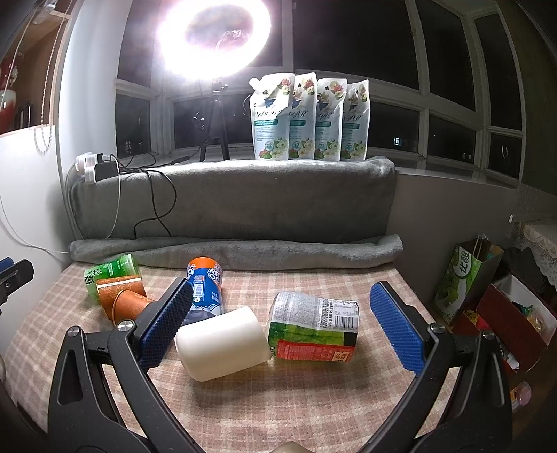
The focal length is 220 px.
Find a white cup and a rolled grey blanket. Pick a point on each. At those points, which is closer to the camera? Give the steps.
White cup: pixel (223, 343), depth ≈ 18.4 cm
Rolled grey blanket: pixel (237, 249), depth ≈ 39.9 cm
Depths: 18.4 < 39.9
Answer: white cup
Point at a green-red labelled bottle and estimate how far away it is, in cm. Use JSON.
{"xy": [313, 326], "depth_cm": 19.6}
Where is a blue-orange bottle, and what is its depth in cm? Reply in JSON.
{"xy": [205, 291], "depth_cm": 26.5}
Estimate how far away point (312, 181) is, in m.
0.39
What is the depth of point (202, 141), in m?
0.45
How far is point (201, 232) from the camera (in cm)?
42.3
